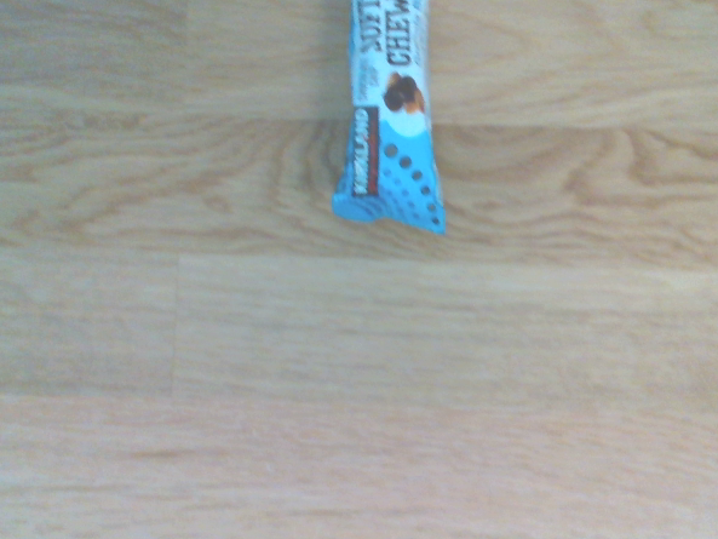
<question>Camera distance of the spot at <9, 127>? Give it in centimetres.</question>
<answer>27.4</answer>
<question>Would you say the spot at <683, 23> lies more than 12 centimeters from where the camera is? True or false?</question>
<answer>true</answer>
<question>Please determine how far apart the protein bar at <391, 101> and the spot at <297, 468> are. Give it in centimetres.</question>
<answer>13.4</answer>
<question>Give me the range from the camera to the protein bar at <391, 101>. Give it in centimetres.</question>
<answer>25.4</answer>
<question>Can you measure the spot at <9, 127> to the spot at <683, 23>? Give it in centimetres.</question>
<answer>25.7</answer>
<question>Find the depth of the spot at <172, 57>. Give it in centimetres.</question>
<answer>27.8</answer>
